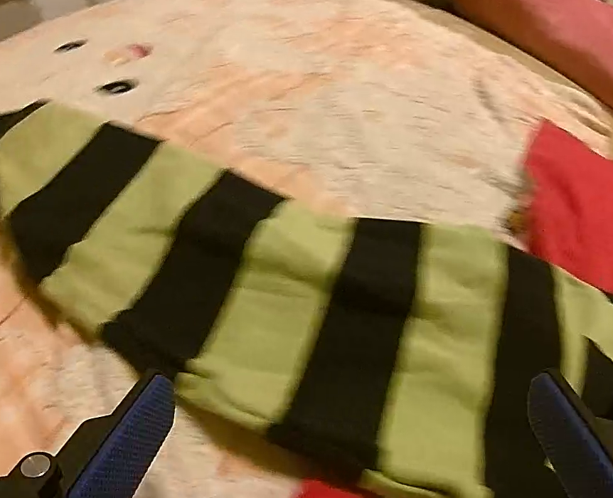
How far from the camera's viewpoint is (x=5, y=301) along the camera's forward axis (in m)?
0.18

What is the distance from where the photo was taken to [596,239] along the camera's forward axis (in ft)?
0.87

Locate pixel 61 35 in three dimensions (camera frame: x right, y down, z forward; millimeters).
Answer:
(-291, -246, 408)

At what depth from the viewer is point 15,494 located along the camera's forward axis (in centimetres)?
5.7

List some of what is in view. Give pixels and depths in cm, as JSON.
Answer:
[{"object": "pale quilt", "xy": [279, 87], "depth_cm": 36.7}]

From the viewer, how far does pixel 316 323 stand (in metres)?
0.20

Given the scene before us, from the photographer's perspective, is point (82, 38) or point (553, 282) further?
point (82, 38)

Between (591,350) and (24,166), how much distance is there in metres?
0.33

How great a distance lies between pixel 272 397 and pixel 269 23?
463 millimetres

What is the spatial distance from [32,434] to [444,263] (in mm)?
211

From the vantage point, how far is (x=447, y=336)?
0.20 m

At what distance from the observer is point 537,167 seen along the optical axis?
0.31 m

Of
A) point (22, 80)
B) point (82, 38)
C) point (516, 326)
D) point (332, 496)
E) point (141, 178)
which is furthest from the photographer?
point (82, 38)

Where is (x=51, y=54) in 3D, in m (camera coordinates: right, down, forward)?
(-0.272, -0.202, 0.372)

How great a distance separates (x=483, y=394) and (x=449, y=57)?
1.592 feet

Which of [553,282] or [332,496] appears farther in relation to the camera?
[553,282]

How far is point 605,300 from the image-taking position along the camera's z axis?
0.723ft

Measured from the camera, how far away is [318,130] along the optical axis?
32.9 centimetres
